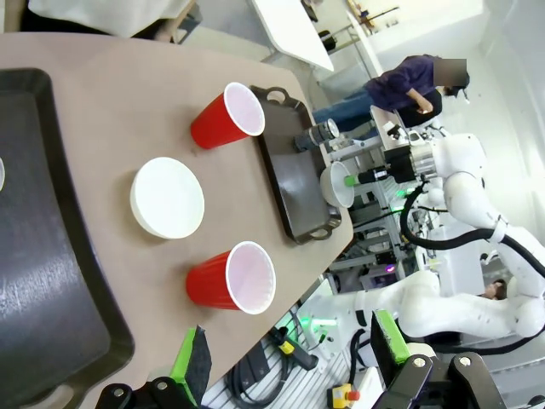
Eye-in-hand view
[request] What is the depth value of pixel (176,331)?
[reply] In camera coordinates, pixel (176,331) has a depth of 0.40 m.
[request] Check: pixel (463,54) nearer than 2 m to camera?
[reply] no
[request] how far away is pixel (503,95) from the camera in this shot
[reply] From where the picture was taken, pixel (503,95) is about 2.99 m away.
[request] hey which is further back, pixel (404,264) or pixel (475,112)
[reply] When pixel (404,264) and pixel (475,112) are compared by camera distance, the farther is pixel (475,112).
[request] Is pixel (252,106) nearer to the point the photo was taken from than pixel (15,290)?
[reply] no
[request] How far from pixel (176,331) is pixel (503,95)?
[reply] Pixel (503,95) and pixel (176,331) sit about 4.37 m from each other.
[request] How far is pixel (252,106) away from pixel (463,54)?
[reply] The distance of pixel (252,106) from pixel (463,54) is about 4.08 m.
